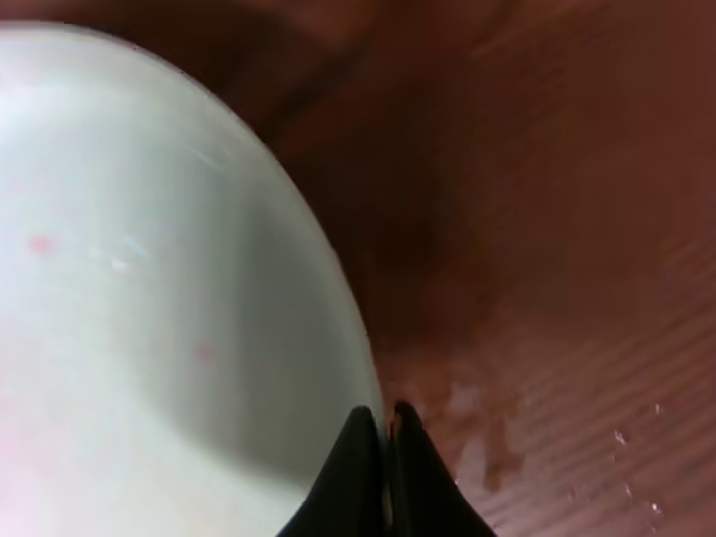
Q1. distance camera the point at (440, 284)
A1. It's about 14.4 cm away.

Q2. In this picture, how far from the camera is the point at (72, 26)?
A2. Roughly 15.0 cm.

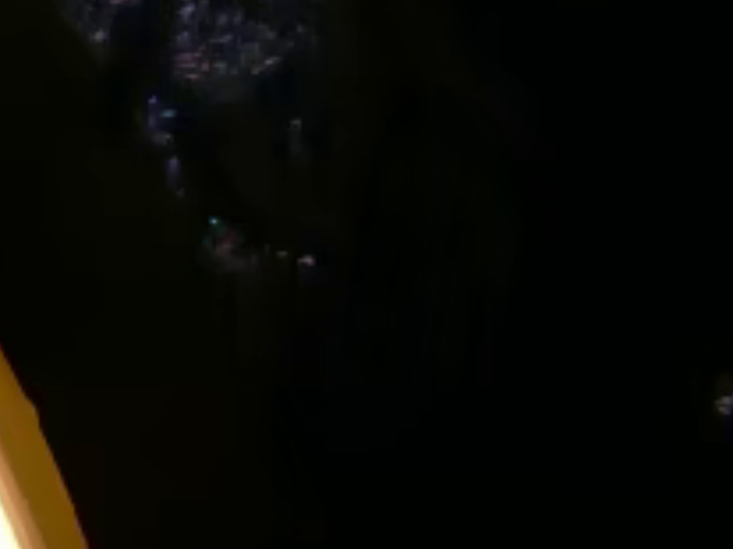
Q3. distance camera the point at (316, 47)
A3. It's about 8.5 cm away.

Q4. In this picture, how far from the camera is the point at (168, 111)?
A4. Roughly 8.8 cm.

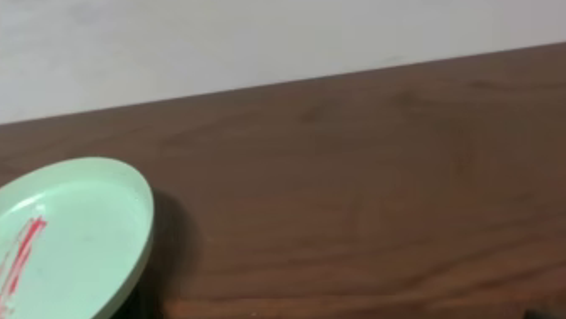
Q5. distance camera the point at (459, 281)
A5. It's about 33.5 cm away.

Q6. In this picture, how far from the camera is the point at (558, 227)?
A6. Roughly 36.6 cm.

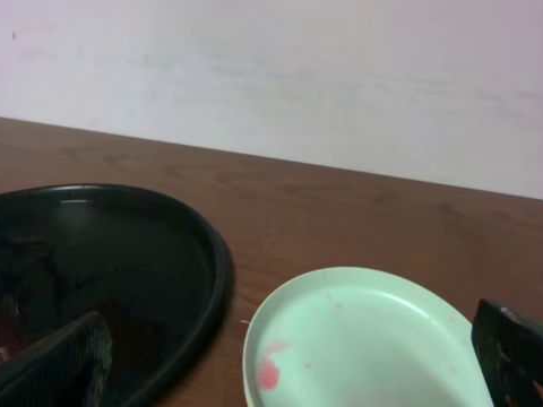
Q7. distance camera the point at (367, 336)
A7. It's about 29.7 cm away.

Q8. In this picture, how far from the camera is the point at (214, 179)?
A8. Roughly 56.9 cm.

